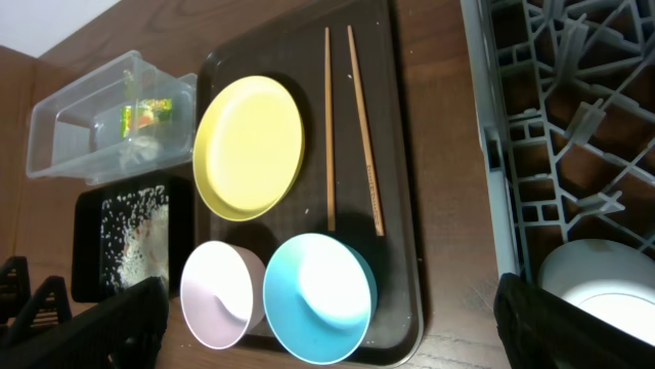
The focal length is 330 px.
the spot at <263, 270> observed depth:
15.4 in
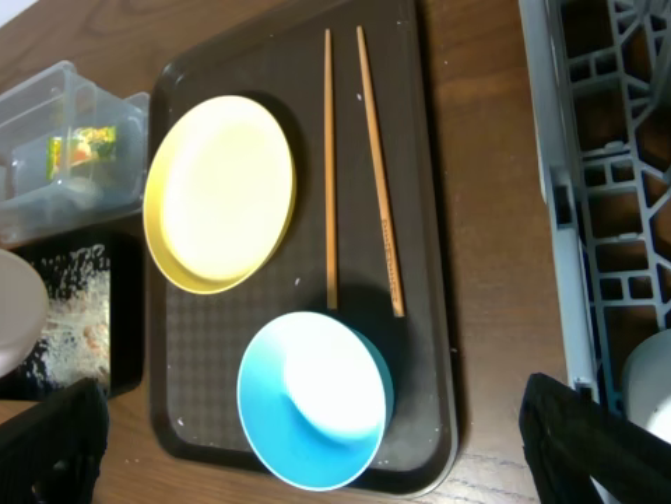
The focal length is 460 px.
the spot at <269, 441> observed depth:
13.2 in
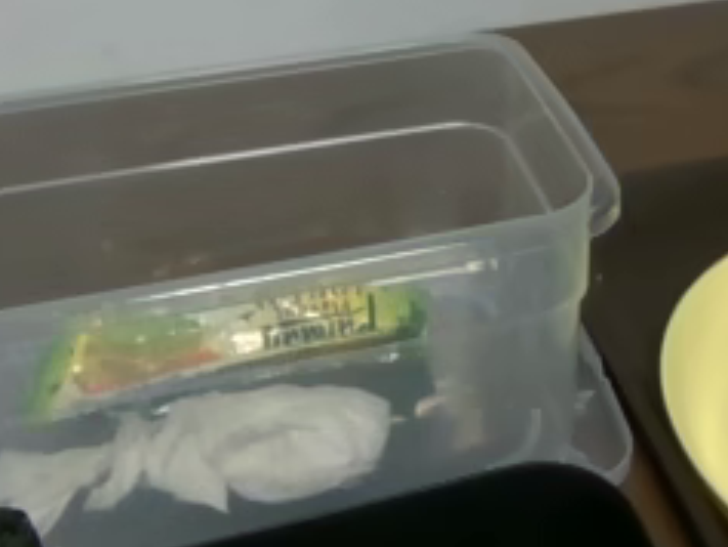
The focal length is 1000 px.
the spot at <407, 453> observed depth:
11.7 in
